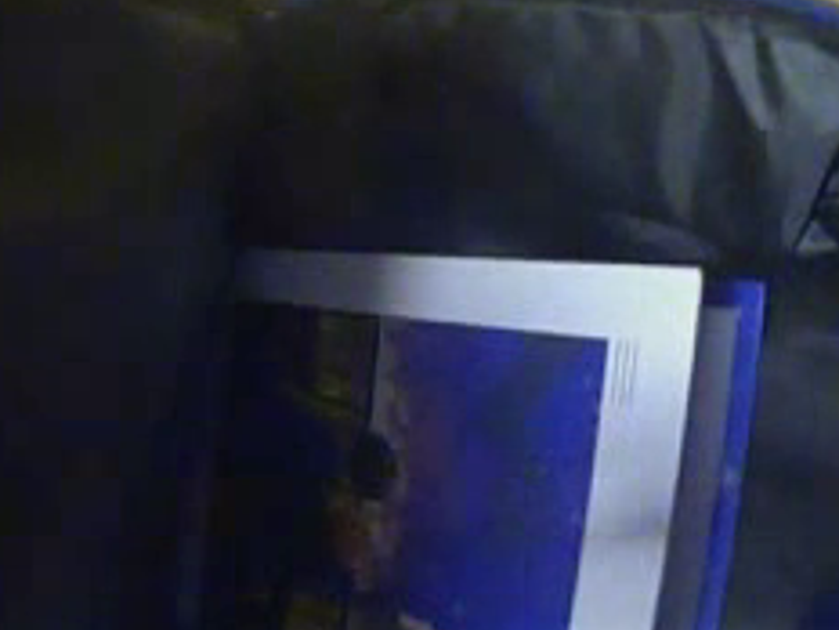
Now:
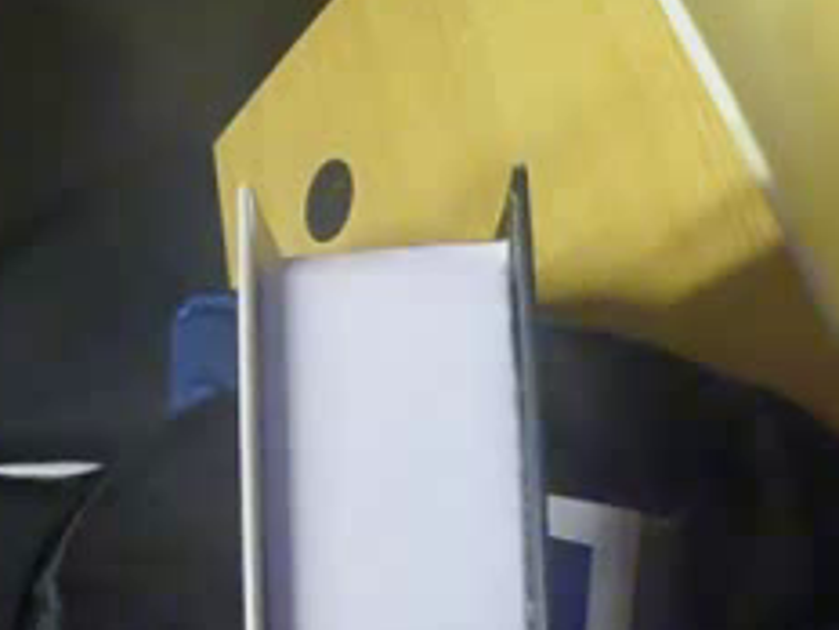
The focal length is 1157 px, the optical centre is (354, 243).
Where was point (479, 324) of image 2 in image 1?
moved
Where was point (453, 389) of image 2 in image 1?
moved
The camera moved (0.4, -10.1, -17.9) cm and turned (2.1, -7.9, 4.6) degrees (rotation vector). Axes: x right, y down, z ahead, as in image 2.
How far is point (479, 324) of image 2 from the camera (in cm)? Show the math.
Same point in image 1: it moved, so can't triangulate
Depth ~ 12.9 cm
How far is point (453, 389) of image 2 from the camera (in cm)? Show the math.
Same point in image 1: it moved, so can't triangulate
Depth ~ 12.8 cm
